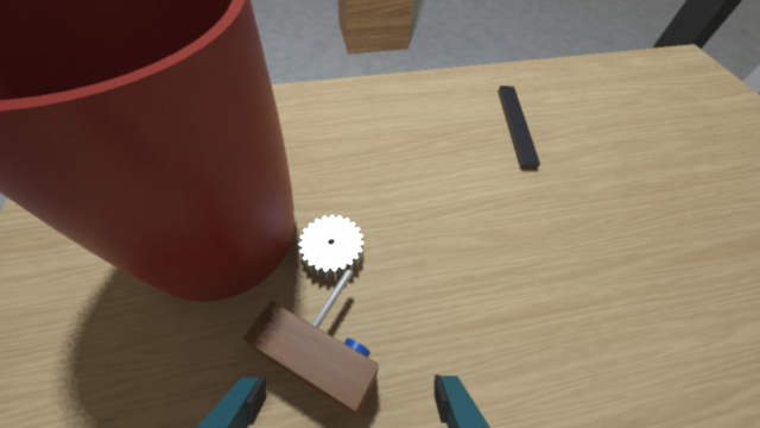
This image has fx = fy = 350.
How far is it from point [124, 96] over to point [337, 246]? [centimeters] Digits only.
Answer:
15
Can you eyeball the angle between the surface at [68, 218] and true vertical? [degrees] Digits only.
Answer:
1
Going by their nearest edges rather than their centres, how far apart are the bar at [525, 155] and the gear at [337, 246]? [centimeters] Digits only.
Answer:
16
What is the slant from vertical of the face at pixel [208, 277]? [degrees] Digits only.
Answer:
5
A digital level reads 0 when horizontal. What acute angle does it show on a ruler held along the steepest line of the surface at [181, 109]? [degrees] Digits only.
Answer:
90
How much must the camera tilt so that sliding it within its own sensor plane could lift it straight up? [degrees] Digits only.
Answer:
56
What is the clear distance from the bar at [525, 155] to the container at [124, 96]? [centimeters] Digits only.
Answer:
19
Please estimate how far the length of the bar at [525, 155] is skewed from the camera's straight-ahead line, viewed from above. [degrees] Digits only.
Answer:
3
